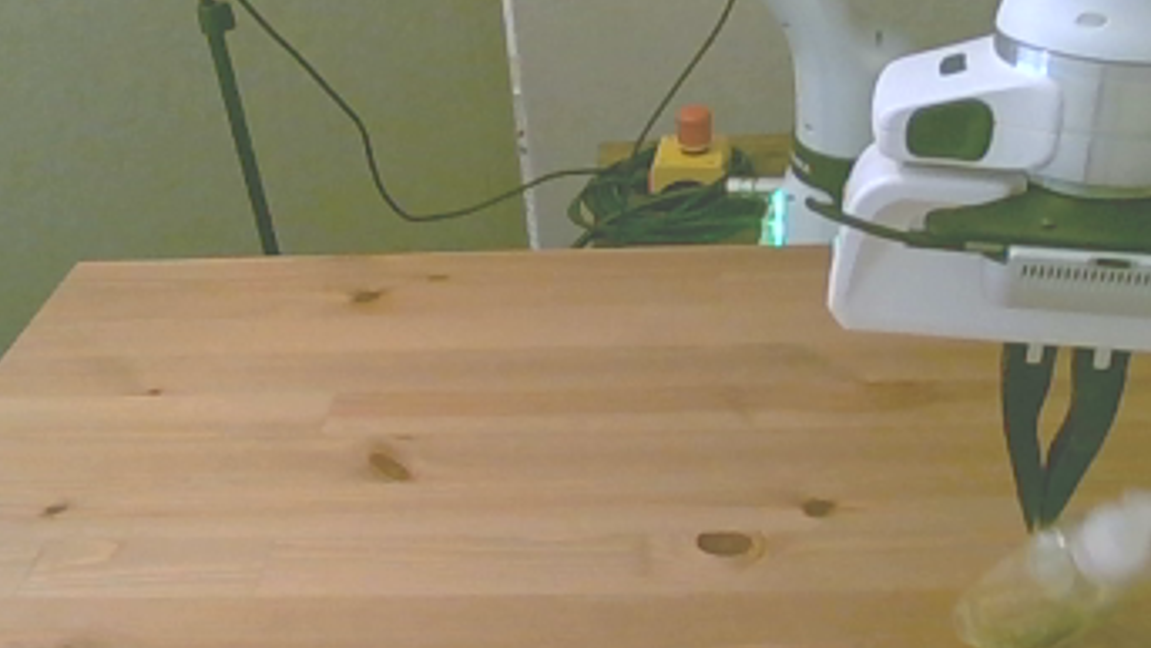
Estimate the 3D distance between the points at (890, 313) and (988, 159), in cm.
8.1
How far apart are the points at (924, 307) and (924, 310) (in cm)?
0.1
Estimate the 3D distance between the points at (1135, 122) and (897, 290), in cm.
11.4
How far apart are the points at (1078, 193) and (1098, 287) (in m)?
0.047
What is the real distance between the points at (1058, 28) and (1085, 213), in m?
0.072
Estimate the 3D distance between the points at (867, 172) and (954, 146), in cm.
3.6
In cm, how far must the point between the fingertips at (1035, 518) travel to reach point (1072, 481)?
3.2
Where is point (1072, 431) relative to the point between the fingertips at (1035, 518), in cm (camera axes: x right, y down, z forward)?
0.5, -4.1, -3.6
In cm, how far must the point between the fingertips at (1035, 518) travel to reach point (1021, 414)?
6.2
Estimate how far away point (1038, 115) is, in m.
0.470
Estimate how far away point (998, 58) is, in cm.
48.9
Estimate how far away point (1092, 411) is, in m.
0.552
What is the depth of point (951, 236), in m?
0.521
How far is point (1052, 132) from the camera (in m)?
0.471
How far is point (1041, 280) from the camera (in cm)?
52.1
